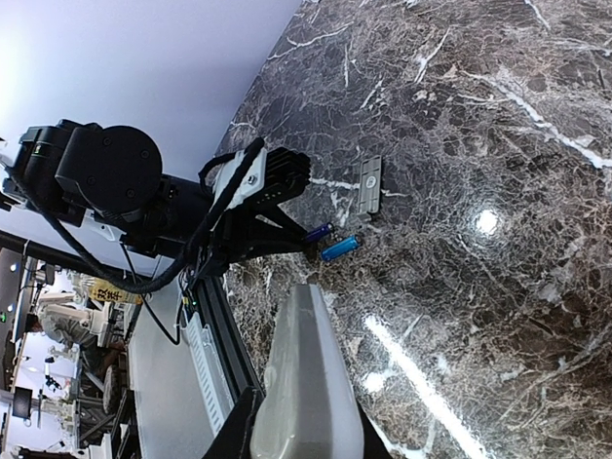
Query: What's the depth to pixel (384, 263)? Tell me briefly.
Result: About 257 millimeters from the camera.
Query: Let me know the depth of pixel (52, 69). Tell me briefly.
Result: Roughly 506 millimeters from the viewpoint.
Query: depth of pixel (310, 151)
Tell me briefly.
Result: Roughly 395 millimeters from the viewpoint.
